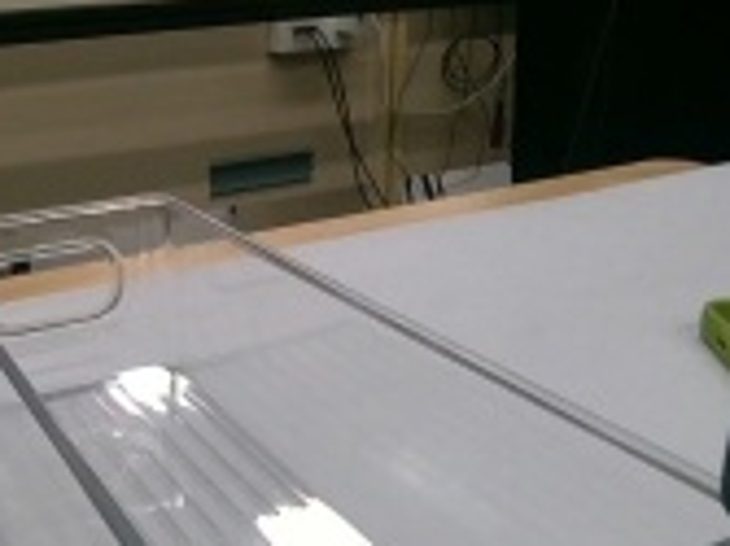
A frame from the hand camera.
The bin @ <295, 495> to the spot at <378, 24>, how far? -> That's roughly 156.9 cm.
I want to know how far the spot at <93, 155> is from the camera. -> 154.0 cm from the camera.
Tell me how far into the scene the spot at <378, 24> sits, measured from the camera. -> I'd say 177.4 cm.
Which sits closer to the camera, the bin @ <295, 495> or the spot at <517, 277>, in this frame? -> I'd say the bin @ <295, 495>.
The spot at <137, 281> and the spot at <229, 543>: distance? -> Somewhere around 12.5 cm.
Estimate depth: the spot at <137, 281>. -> Depth: 35.7 cm.
